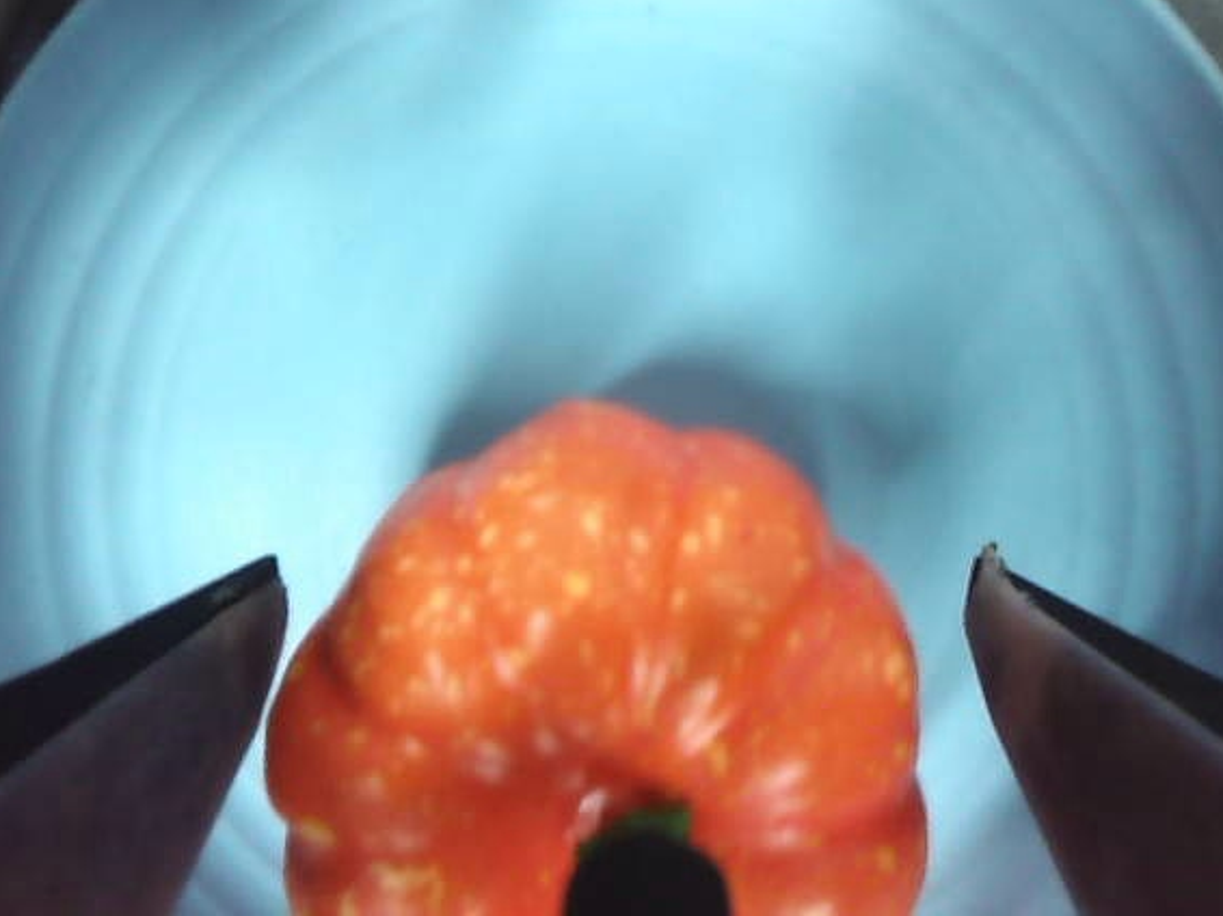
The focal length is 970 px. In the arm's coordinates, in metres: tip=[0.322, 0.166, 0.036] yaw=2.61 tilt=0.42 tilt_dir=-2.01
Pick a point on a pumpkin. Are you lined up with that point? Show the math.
Pumpkin: pixel (603, 657)
Spot straight below the gripper: (630, 582)
Gap right in the picture ≈ -0.002 m
Gap up in the picture ≈ -0.003 m
Picture right, in the arm's axes = (cos(yaw), sin(yaw)) = (cos(2.61), sin(2.61)) = (-0.862, 0.507)
Picture up, in the arm's axes = (-sin(yaw), cos(yaw)) = (-0.507, -0.862)
Move = gap right * picture right + gap up * picture up = -0.002 * (-0.862, 0.507) + (-0.003) * (-0.507, -0.862) = (0.003, 0.002) m
Target = tip + move = (0.322, 0.166) + (0.003, 0.002) = (0.325, 0.168) m
Distance to move = sqrt(0.003^2 + 0.002^2) = 0.004 m
Lined up (within 0.02 m)? 0.004 < 0.02, so yes
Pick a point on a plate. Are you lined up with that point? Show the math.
Plate: pixel (569, 139)
Spot straight below the gripper: (630, 582)
Gap right in the picture ≈ -0.011 m
Gap up in the picture ≈ 0.069 m
Picture right, in the arm's axes = (cos(yaw), sin(yaw)) = (cos(2.61), sin(2.61)) = (-0.862, 0.507)
Picture up, in the arm's axes = (-sin(yaw), cos(yaw)) = (-0.507, -0.862)
Move = gap right * picture right + gap up * picture up = -0.011 * (-0.862, 0.507) + 0.069 * (-0.507, -0.862) = (-0.026, -0.065) m
Target = tip + move = (0.322, 0.166) + (-0.026, -0.065) = (0.296, 0.101) m
Distance to move = sqrt((-0.026)^2 + (-0.065)^2) = 0.070 m
Lined up (within 0.02 m)? 0.070 >= 0.02, so no
